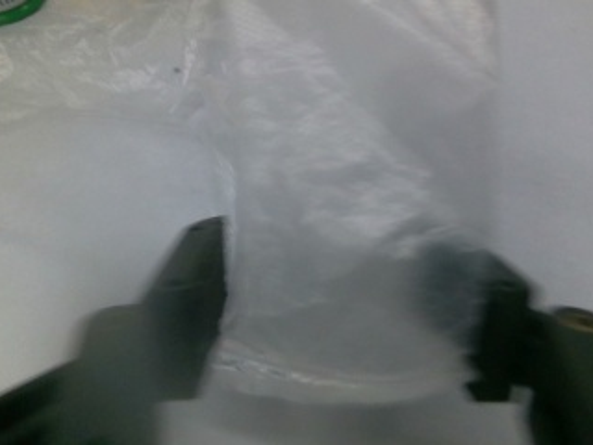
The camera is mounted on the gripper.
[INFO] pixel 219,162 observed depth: 15.6 cm.
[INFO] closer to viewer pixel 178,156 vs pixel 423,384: Pixel 423,384.
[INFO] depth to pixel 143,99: 16.8 cm.
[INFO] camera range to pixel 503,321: 7.8 cm.
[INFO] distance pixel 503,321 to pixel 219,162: 11.2 cm.
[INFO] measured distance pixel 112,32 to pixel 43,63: 3.3 cm.
